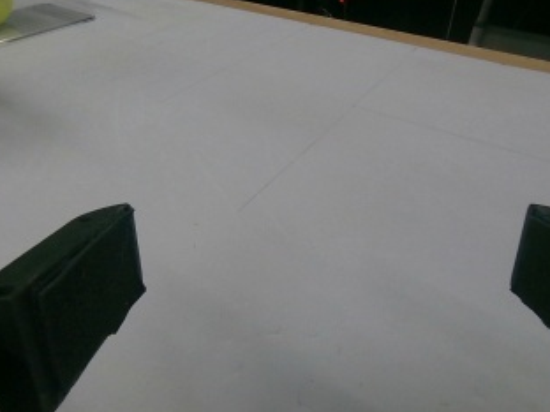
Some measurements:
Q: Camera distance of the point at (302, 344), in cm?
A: I'd estimate 13.8 centimeters.
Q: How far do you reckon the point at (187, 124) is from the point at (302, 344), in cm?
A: I get 17.0 centimeters.
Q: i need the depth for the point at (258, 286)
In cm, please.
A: The depth is 15.8 centimeters.
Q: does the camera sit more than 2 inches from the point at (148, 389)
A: yes
